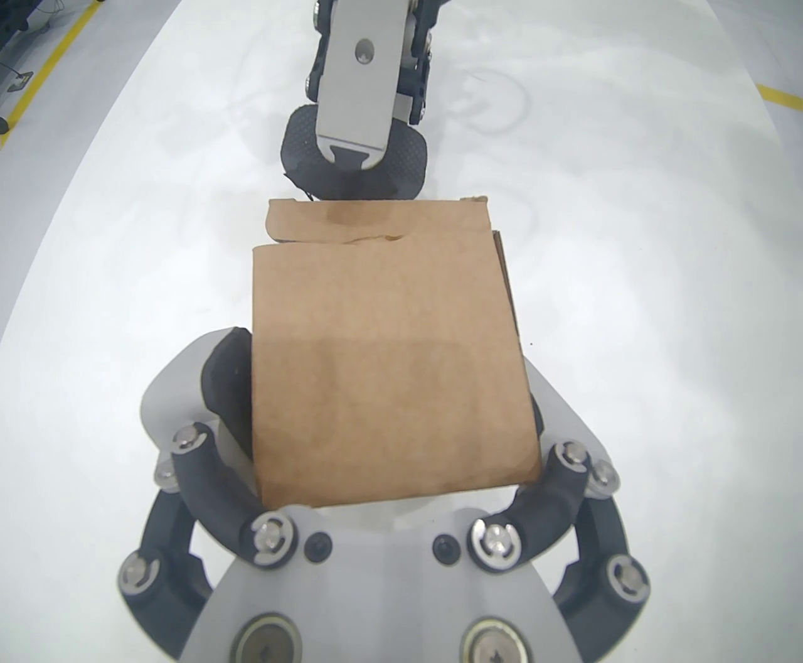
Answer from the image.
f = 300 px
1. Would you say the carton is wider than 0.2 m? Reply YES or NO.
NO
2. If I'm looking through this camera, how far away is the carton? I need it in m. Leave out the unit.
0.089
